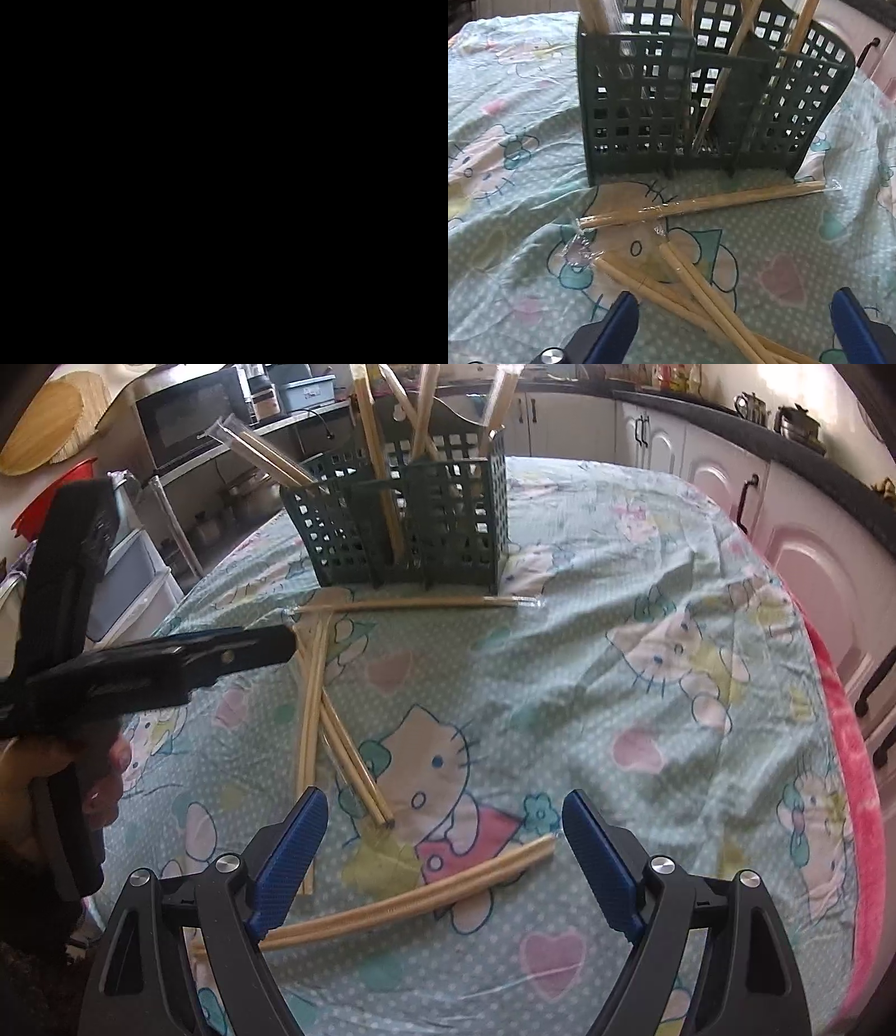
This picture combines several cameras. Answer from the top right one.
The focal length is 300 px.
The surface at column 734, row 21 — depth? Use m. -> 0.209m
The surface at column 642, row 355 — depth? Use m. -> 0.135m
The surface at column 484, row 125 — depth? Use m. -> 0.244m
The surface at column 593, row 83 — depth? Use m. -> 0.162m
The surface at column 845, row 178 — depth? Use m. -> 0.251m
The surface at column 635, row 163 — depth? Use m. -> 0.216m
